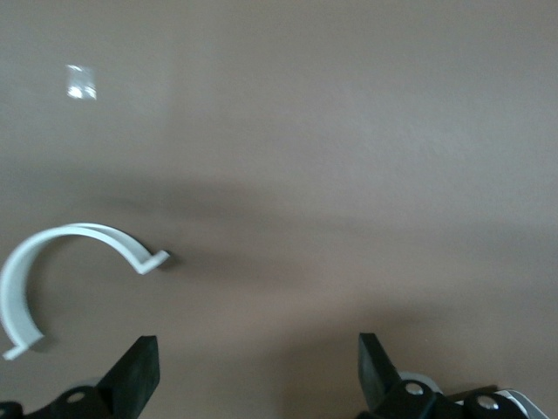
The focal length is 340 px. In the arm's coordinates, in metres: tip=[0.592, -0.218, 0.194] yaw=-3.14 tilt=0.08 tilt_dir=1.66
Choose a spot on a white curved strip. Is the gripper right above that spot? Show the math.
White curved strip: at (15, 280)
Where the gripper would land: (270, 240)
Error right in the picture ≈ -0.268 m
Error up in the picture ≈ -0.035 m
Picture right, in the arm's axes = (cos(yaw), sin(yaw)) = (cos(-3.14), sin(-3.14)) = (-1.000, -0.002)
Picture up, in the arm's axes = (-sin(yaw), cos(yaw)) = (0.002, -1.000)
Move = error right × picture right + error up × picture up = -0.268 × (-1.000, -0.002) + (-0.035) × (0.002, -1.000) = (0.268, 0.036) m
Target = tip + move = (0.592, -0.218) + (0.268, 0.036) = (0.860, -0.182) m
Distance to move = √(0.268² + 0.036²) = 0.270 m
Lined up (within 0.02 m)? 0.270 ≥ 0.02, so no
